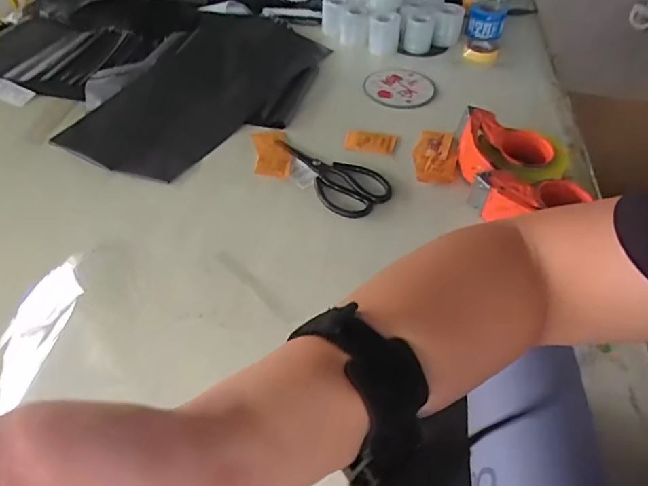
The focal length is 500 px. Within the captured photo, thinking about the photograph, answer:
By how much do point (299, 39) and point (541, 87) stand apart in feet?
1.745

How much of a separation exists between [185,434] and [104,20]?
43.30 inches

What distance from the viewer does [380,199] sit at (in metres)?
0.741

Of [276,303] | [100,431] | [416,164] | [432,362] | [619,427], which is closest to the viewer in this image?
[100,431]

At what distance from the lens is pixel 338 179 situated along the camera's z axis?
2.556 feet

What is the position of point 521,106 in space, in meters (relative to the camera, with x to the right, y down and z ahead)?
(0.412, -0.284, 1.043)

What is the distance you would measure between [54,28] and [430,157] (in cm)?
83.8

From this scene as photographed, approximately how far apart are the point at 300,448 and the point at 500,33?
114.0 cm

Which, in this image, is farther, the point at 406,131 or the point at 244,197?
the point at 406,131

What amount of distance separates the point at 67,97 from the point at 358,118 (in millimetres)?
544

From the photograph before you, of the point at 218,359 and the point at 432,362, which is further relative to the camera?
the point at 218,359

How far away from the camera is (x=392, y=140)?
32.74 inches

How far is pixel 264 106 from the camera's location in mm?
893

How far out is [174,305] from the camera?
23.62 inches

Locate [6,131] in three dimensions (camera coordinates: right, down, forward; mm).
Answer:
(-561, -197, 883)

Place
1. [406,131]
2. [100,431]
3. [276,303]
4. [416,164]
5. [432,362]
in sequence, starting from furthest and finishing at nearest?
1. [406,131]
2. [416,164]
3. [276,303]
4. [432,362]
5. [100,431]

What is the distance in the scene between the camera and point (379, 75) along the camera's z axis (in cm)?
102.9

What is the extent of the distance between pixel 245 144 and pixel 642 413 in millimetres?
665

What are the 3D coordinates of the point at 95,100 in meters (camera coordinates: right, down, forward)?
(-0.407, -0.255, 0.890)

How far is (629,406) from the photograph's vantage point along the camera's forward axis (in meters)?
0.526

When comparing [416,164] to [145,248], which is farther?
[416,164]

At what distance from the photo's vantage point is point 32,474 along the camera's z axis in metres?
0.162

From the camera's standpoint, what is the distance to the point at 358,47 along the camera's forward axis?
1064mm
